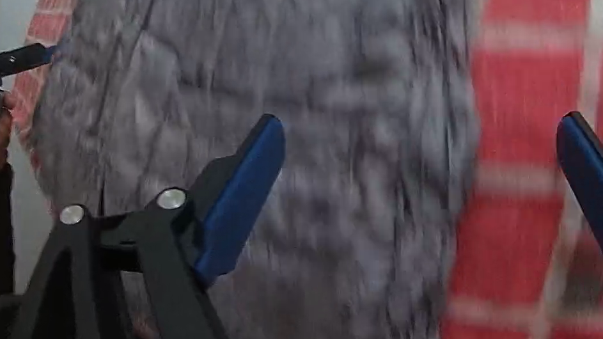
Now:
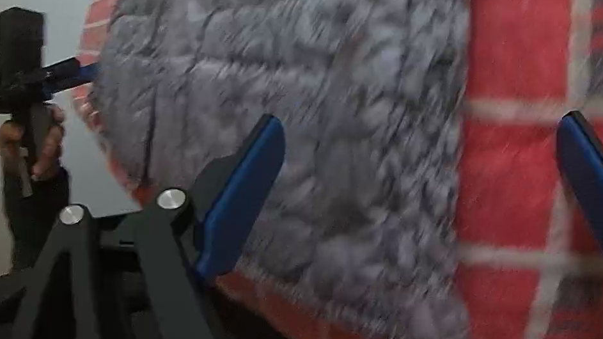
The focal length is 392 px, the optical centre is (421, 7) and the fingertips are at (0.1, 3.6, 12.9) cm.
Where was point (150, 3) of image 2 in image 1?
[94, 68]
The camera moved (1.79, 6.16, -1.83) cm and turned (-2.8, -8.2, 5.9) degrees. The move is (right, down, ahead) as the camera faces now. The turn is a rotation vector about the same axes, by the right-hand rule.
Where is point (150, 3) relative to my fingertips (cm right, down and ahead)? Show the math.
Match in image 1: (94, 68)
Lens distortion: too large to triangulate
Depth by eye ≈ 27.0 cm
Right of the camera ≈ -22.5 cm
Down from the camera ≈ -0.4 cm
From the fingertips = (right, down, depth) − fingertips = (-22.5, -0.4, 27.0) − (0.1, 3.6, 12.9) = (-22.6, -4.0, 14.1) cm
If I closed now, would that point be between the fingertips? no
